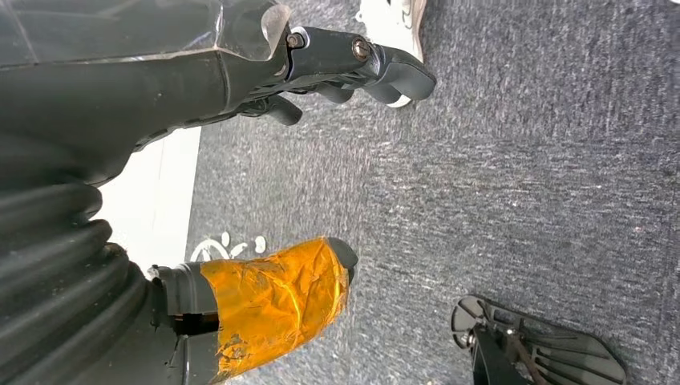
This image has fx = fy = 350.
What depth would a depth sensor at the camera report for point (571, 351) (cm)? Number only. 53.0
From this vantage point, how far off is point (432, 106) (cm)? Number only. 73.1
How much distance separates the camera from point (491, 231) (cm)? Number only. 63.5
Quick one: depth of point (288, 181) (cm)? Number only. 102.9
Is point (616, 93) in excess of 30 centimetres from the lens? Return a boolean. True
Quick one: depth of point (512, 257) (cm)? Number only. 61.0
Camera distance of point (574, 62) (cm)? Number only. 56.2
